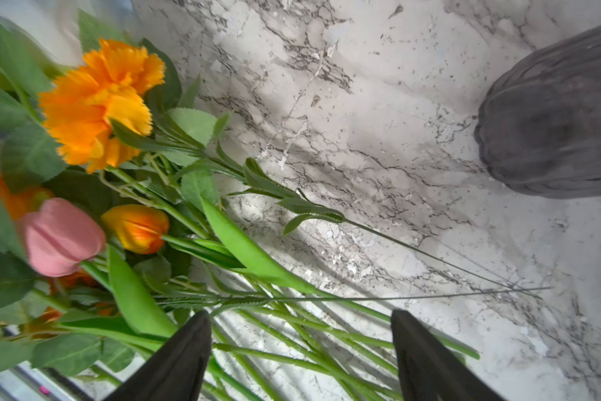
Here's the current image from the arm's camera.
To move the stem near (102, 374) closer to the middle of the picture, which way would it have to go, right or left?
right
Were the two exactly the same model, which would appear tinier in this gripper's view, the pink tulip bud near (62, 236) or the stem near (102, 374)?
the stem
Suppose a haze effect is added that grows stronger toward the bottom of the picture; which of the stem near (102, 374) or the leaf near (32, 163) looks hazier?
the stem
Which of the pink tulip bud near (62, 236) or the stem near (102, 374) could the wrist camera touch with a longer straight move?
the stem
With col = int(2 * x / width), which index would the stem near (102, 374) get, column 1 or column 0?
column 0
Cropping away the half of the image with the leaf near (32, 163), which half would be kept, left or right?
right
